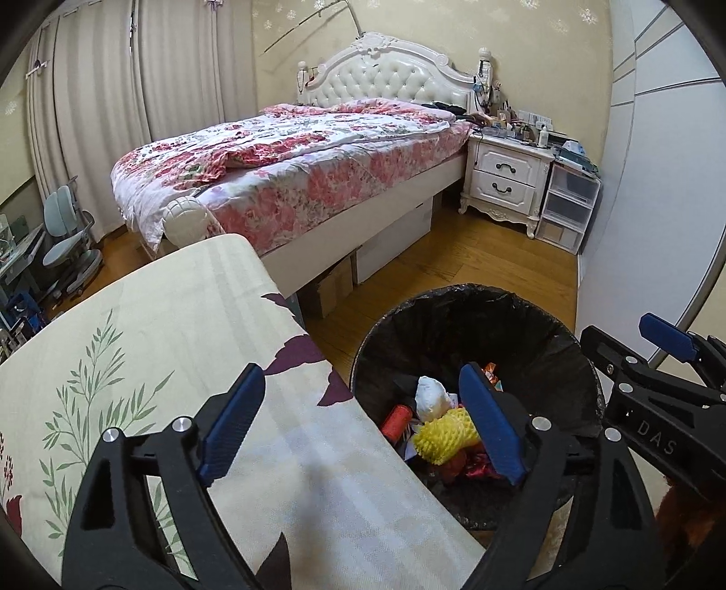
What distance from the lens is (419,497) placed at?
11.5 cm

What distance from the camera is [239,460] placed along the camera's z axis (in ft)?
0.405

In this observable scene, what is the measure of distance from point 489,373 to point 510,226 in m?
1.612

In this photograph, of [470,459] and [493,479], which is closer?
[493,479]

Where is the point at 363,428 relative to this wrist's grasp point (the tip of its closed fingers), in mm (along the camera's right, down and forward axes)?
(1, 42, 16)

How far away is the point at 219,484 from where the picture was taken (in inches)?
4.33

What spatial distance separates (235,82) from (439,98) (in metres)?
2.143

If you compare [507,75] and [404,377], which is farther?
[507,75]

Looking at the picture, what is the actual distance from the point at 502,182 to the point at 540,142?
1.353 ft

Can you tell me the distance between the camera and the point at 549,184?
1.281 metres

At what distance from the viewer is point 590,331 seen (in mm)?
117

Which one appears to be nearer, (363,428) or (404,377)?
(363,428)

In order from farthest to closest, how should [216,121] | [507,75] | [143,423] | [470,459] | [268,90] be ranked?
[268,90]
[216,121]
[507,75]
[470,459]
[143,423]

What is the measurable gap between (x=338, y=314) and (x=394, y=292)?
26.1 centimetres

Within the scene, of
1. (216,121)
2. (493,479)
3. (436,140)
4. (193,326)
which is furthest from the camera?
(216,121)

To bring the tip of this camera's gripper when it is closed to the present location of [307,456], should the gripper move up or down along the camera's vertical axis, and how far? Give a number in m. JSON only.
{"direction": "down", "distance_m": 0.053}

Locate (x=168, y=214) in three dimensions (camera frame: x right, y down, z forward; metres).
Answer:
(-0.346, -0.141, 0.397)

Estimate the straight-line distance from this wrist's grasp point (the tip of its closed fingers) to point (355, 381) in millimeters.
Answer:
114

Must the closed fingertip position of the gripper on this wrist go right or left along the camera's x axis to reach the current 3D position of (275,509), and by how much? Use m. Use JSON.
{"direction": "left", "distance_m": 0.044}

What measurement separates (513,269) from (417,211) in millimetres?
577

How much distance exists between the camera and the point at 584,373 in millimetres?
228

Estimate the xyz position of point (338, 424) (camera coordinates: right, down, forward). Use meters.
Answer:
(-0.014, 0.074, 0.147)

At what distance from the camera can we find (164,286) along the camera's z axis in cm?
23.8

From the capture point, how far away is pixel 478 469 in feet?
0.791

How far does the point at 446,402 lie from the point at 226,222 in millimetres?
532

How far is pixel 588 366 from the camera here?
0.226 m

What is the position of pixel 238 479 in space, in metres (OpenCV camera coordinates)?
(-0.066, 0.099, 0.115)
